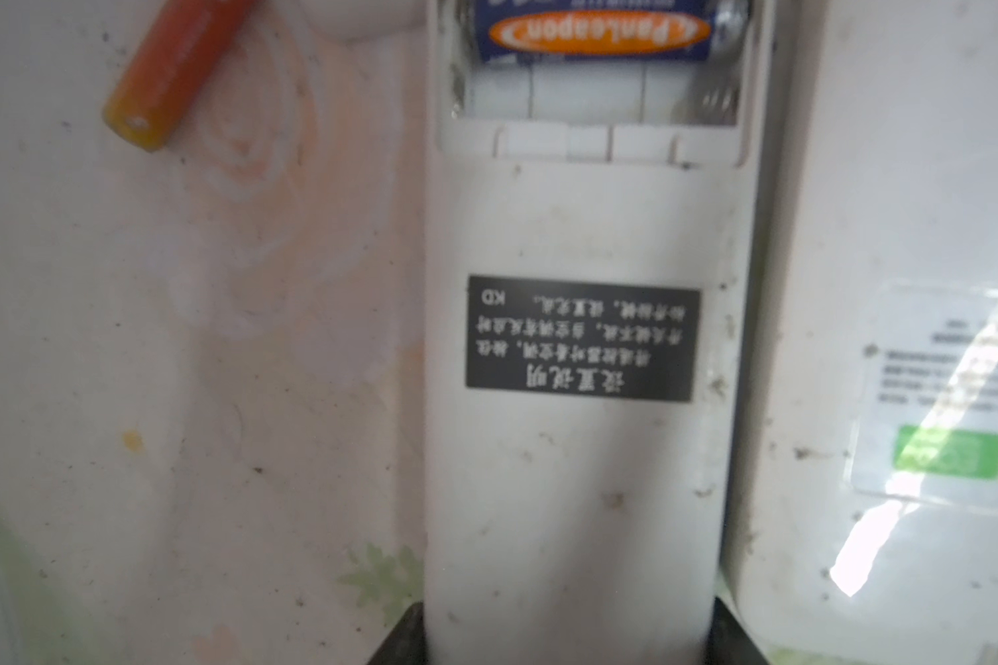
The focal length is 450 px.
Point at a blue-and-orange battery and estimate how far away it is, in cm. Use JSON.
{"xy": [530, 26], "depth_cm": 6.9}
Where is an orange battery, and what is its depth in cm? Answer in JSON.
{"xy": [181, 50], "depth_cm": 9.2}
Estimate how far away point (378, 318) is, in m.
0.101
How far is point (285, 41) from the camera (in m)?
0.094
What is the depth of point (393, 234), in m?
0.097
